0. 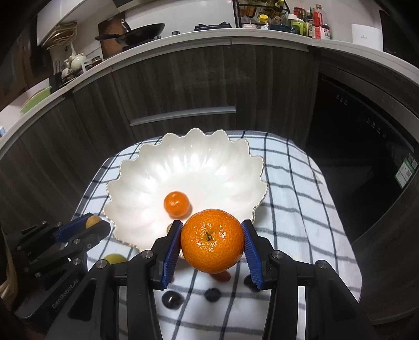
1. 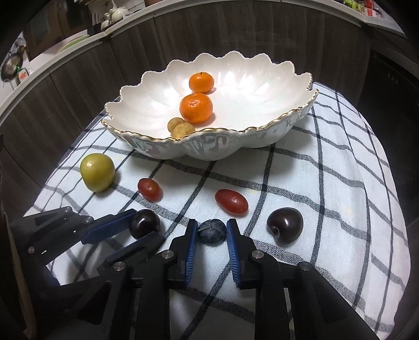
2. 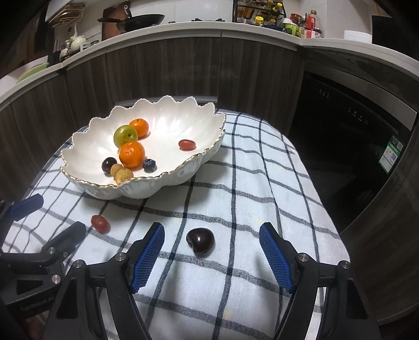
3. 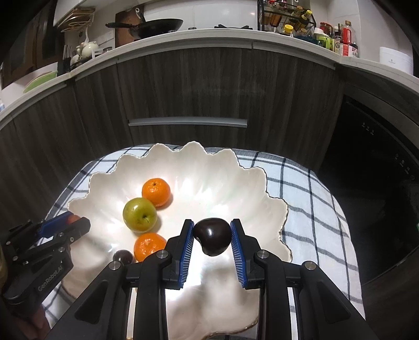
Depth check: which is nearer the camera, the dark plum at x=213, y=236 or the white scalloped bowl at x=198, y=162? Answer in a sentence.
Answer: When the dark plum at x=213, y=236 and the white scalloped bowl at x=198, y=162 are compared by distance to the camera, the closer is the dark plum.
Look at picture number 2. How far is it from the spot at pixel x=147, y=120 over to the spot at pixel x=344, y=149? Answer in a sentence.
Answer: The real-world distance between the spot at pixel x=147, y=120 and the spot at pixel x=344, y=149 is approximately 56.3 cm.
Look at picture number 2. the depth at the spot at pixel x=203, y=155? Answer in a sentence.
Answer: In camera coordinates, the spot at pixel x=203, y=155 has a depth of 17.5 cm.
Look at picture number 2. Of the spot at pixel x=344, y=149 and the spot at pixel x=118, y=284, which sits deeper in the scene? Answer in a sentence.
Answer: Comparing how far the spot at pixel x=344, y=149 and the spot at pixel x=118, y=284 are from the camera, the farther is the spot at pixel x=344, y=149.
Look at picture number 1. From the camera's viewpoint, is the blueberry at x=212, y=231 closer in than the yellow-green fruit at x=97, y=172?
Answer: Yep
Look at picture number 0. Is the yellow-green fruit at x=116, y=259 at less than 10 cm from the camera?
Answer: Nope
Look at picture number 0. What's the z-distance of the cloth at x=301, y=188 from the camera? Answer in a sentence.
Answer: The z-distance from the camera to the cloth at x=301, y=188 is 28.1 cm.
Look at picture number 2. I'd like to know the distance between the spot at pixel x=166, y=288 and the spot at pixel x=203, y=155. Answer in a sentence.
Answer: The actual distance between the spot at pixel x=166, y=288 and the spot at pixel x=203, y=155 is close to 14.4 cm.
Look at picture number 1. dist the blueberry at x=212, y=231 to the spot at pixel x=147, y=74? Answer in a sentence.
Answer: The vector from the blueberry at x=212, y=231 to the spot at pixel x=147, y=74 has a length of 29.4 cm.
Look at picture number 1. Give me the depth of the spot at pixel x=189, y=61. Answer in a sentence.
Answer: The spot at pixel x=189, y=61 is at a depth of 64.4 cm.
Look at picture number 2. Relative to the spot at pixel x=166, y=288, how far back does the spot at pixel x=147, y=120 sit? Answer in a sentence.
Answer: Behind the spot at pixel x=166, y=288, at a greater camera distance, sits the spot at pixel x=147, y=120, by 20.3 cm.
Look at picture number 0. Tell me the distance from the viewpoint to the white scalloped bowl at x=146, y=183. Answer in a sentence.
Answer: The white scalloped bowl at x=146, y=183 is at a depth of 32.7 cm.
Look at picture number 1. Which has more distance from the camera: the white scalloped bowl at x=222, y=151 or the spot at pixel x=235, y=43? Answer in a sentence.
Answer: Of the spot at pixel x=235, y=43 and the white scalloped bowl at x=222, y=151, the more distant from the viewpoint is the spot at pixel x=235, y=43.
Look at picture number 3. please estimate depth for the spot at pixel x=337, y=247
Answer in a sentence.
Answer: The camera sees the spot at pixel x=337, y=247 at a depth of 17.0 cm.
